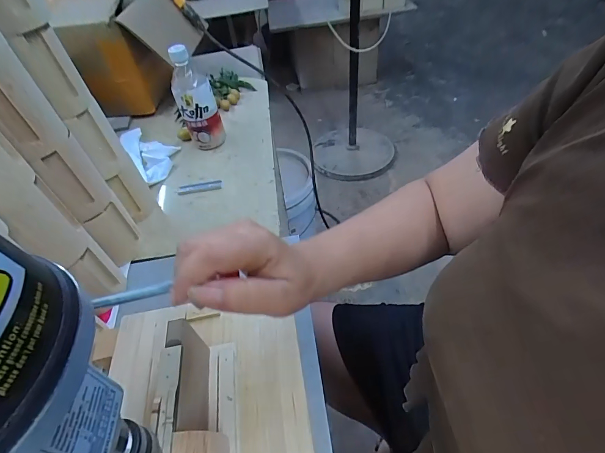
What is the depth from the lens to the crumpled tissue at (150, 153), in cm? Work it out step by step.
Edges: (119, 138), (173, 163)
Real size across the view ~ 11.7 cm
Size in the image = sqrt((173 - 119)**2 + (163 - 138)**2) = 60 px
Focal length ~ 350 px
Depth = focal length * real size / size in the image = 350 * 11.7 / 60 = 68.2 cm
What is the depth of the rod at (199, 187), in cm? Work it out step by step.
Edges: (177, 191), (222, 184)
Real size across the view ~ 8.1 cm
Size in the image = sqrt((222 - 177)**2 + (191 - 184)**2) = 46 px
Depth = focal length * real size / size in the image = 350 * 8.1 / 46 = 61.6 cm
